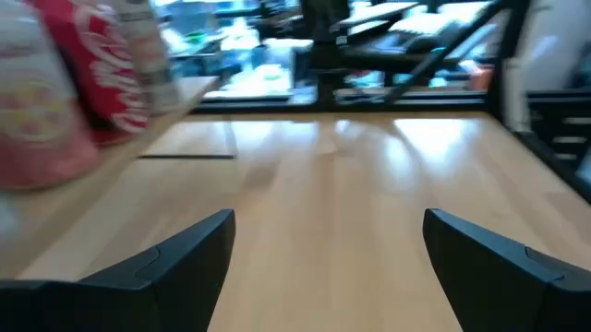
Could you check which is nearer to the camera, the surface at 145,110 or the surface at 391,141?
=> the surface at 145,110
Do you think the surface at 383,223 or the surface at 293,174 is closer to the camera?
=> the surface at 383,223
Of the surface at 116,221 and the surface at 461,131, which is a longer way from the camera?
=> the surface at 461,131
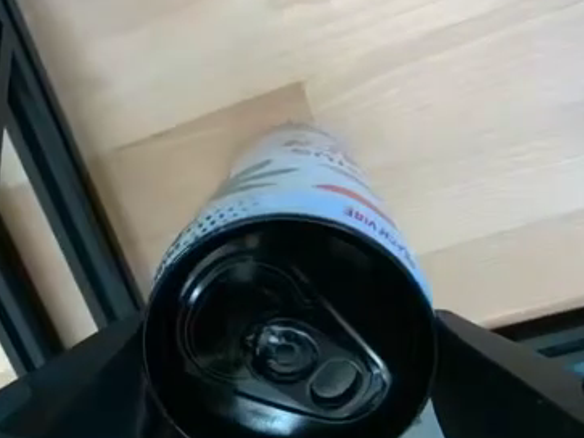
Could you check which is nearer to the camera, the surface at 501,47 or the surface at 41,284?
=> the surface at 501,47
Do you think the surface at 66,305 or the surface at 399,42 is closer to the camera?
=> the surface at 399,42
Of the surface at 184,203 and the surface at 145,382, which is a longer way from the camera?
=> the surface at 184,203
